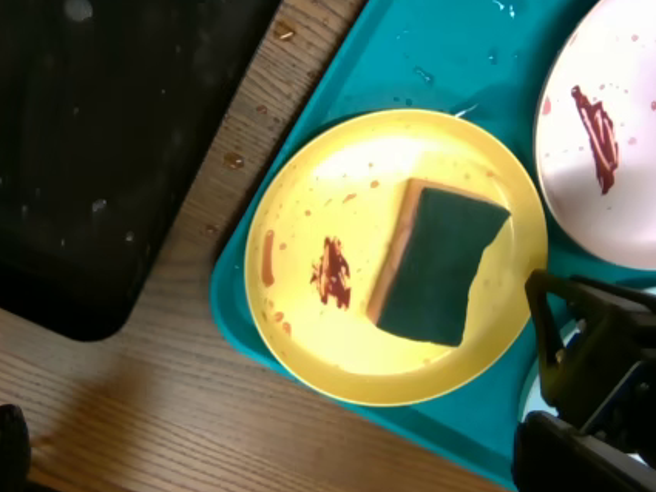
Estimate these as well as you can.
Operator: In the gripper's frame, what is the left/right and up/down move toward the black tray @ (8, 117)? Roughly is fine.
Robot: 151 millimetres to the left, 19 millimetres up
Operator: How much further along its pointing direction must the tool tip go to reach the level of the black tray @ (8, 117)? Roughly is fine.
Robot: 220 millimetres
